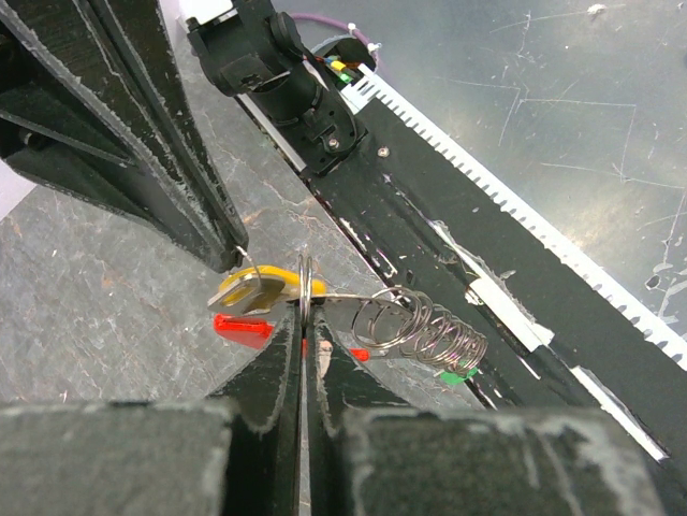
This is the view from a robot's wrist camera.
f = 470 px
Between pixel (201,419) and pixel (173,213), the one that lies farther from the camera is pixel (173,213).
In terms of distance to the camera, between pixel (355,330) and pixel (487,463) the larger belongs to pixel (355,330).
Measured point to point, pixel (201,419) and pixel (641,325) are 37.5 cm apart.
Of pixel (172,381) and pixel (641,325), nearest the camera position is pixel (641,325).
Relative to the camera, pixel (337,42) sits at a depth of 53.3 cm.
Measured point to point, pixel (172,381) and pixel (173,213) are 38.7 cm apart.
